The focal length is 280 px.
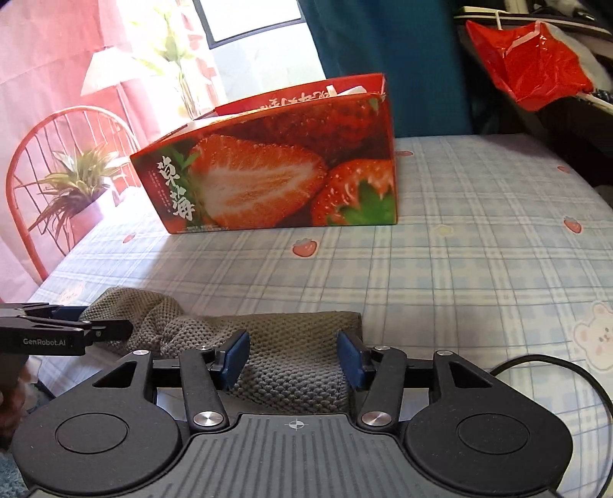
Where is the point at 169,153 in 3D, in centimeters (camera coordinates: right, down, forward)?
(-13.8, -13.0, 28.4)

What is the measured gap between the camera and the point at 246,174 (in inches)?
10.92

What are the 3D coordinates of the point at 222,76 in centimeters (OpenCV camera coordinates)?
(-50.1, -138.1, 167.8)

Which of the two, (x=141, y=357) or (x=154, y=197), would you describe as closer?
(x=141, y=357)

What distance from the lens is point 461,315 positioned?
173 millimetres

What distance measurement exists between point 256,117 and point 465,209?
0.227 metres

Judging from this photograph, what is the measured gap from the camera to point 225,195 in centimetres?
30.4

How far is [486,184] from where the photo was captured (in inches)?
11.09

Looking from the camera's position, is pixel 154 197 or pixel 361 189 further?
pixel 154 197

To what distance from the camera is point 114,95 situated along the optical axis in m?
0.558

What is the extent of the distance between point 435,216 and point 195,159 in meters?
0.257

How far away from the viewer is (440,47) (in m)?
0.337

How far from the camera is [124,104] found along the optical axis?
59.6 centimetres

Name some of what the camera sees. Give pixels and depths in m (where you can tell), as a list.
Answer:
- red wire chair (58, 126)
- potted plant (81, 188): 0.530 m
- black cable (575, 368)
- red plastic bag (529, 69)

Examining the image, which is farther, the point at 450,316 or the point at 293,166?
the point at 293,166

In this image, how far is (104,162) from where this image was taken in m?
0.580

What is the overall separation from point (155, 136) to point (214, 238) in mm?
612

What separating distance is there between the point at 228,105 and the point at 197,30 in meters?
0.741
